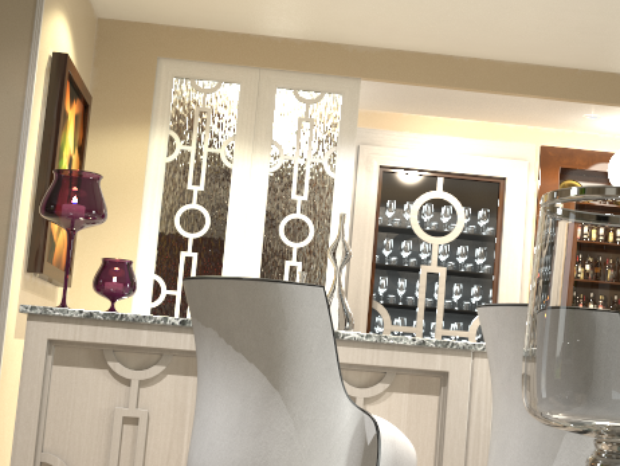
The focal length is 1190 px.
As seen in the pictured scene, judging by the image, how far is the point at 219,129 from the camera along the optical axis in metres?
4.65

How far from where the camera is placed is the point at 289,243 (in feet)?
15.1

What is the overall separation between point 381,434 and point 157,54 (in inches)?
100

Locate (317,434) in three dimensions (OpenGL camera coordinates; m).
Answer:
(0.02, -0.41, -2.42)

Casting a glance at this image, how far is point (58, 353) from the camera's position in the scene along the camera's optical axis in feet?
9.92

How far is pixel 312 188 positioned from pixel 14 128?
1.44 meters

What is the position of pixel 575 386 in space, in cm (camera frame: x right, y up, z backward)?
(30, -18, -135)

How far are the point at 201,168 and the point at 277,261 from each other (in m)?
0.46

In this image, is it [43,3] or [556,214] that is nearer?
[556,214]

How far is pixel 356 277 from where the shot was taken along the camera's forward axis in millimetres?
6093

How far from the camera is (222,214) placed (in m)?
4.61

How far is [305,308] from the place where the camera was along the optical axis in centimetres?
242

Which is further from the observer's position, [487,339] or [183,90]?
[183,90]

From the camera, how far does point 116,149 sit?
460 cm

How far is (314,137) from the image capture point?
4661mm

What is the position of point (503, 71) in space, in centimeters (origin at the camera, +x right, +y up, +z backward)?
(78, 64, -472)

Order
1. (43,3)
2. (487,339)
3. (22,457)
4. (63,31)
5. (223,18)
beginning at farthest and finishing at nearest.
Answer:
(223,18) > (63,31) > (43,3) > (22,457) > (487,339)

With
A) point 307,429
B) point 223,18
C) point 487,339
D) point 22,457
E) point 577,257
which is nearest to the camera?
point 577,257

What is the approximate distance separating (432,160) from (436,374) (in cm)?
324

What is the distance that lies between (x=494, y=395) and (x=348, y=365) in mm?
529

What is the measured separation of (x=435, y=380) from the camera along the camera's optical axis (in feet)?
10.1

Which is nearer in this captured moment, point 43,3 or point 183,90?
point 43,3

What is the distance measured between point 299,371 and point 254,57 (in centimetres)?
246
